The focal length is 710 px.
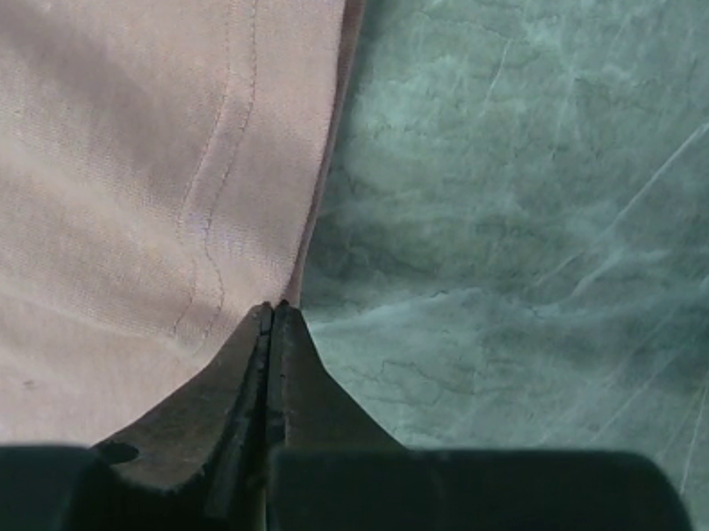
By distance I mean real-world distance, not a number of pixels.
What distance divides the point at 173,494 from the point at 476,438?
6.14 inches

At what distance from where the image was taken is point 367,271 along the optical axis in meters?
0.178

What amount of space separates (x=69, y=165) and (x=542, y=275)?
12.0 cm

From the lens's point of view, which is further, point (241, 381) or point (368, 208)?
point (368, 208)

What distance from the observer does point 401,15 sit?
15.4 centimetres

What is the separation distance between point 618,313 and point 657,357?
0.59 inches

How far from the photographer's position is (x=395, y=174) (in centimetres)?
16.8

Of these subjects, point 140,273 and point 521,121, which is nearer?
point 521,121

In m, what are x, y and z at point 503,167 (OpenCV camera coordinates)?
(0.034, -0.022, 0.164)

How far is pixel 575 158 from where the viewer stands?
0.161 metres

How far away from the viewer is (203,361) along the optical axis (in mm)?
191

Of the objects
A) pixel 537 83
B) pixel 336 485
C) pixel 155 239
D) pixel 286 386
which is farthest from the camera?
pixel 155 239

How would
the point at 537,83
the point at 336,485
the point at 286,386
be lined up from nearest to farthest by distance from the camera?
1. the point at 336,485
2. the point at 286,386
3. the point at 537,83

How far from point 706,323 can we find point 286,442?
0.415 feet

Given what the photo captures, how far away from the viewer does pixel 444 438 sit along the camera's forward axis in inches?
7.54

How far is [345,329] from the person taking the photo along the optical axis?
0.605ft

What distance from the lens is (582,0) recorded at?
0.148 m

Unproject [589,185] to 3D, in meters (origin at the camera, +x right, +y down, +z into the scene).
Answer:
(0.052, -0.018, 0.162)

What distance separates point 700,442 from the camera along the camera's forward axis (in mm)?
181

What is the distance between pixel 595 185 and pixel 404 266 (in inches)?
1.86

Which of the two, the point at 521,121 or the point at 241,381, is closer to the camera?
the point at 241,381

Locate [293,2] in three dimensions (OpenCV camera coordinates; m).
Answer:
(-0.013, -0.057, 0.151)

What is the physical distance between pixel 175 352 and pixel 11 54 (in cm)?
8.8
